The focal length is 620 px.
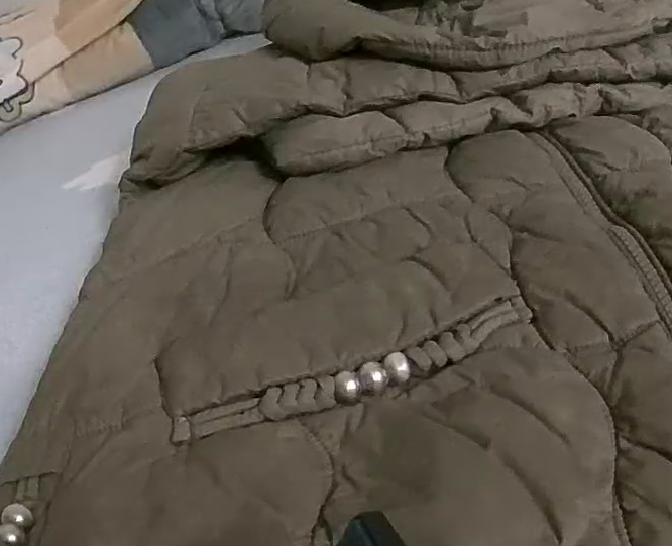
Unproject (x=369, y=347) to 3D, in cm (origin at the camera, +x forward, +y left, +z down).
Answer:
(22.3, -1.2, 2.6)

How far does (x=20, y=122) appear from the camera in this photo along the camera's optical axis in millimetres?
726

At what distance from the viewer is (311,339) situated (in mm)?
230

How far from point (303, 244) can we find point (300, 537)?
0.488 ft

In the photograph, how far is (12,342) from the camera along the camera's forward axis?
1.088 feet

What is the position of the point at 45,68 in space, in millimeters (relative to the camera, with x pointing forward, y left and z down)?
(704, 351, -274)

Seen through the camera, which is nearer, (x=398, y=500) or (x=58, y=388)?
(x=398, y=500)

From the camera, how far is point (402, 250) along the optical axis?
0.869 feet

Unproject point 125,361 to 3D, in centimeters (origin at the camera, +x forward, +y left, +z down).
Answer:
(23.4, 8.3, 3.5)

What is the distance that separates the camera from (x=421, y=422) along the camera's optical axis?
0.192 meters

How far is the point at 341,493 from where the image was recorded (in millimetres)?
176

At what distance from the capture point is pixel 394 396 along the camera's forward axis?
0.207 meters

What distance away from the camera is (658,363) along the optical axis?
0.193 meters

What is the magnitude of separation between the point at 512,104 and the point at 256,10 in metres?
0.512

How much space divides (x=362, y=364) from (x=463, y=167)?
0.460 ft

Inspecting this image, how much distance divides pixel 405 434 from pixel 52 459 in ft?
0.408

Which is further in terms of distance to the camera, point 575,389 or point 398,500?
point 575,389

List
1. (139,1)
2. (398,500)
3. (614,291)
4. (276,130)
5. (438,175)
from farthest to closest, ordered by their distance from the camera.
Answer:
(139,1)
(276,130)
(438,175)
(614,291)
(398,500)

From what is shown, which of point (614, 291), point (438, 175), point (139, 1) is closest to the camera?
point (614, 291)

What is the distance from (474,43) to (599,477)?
0.243 metres

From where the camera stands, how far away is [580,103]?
13.24 inches

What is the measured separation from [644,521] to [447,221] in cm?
15.7

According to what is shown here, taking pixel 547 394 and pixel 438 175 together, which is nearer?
pixel 547 394
